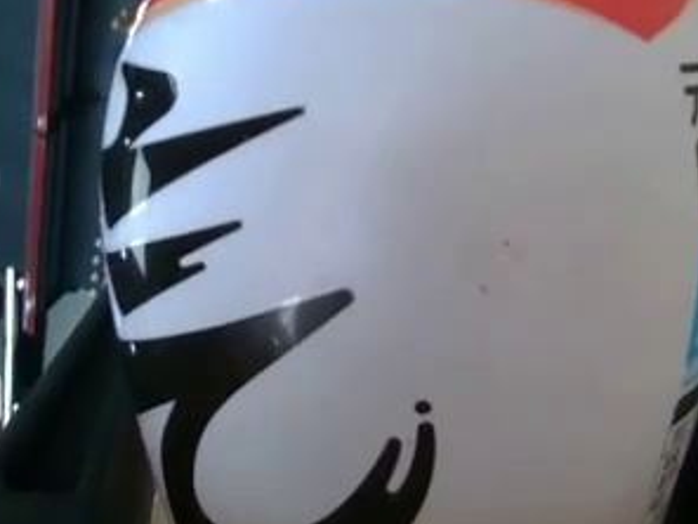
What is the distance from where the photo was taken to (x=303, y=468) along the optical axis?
0.073 metres

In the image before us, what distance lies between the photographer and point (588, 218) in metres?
0.068

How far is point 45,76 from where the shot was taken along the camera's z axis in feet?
5.746

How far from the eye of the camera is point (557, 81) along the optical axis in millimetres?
66

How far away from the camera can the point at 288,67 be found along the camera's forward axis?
0.220 ft

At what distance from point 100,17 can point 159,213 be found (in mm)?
1899

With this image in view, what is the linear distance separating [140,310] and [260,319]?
0.014 metres

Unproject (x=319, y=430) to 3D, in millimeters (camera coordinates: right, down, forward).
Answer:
(-3, 16, 72)

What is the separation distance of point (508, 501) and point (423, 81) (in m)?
0.040

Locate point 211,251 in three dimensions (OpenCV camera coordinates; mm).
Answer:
(-13, -1, 71)

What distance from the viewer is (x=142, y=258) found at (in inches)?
2.92

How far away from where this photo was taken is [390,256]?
6.7 centimetres

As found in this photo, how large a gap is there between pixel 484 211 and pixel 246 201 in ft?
0.069

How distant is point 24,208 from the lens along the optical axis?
6.664ft

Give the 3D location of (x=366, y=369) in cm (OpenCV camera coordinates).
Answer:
(0.1, 1.0, 7.0)

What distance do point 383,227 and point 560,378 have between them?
0.022 m

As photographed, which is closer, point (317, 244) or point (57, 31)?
point (317, 244)

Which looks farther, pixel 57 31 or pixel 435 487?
pixel 57 31

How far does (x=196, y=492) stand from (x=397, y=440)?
2.3cm

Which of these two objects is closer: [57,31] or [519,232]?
[519,232]

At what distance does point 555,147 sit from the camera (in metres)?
0.066
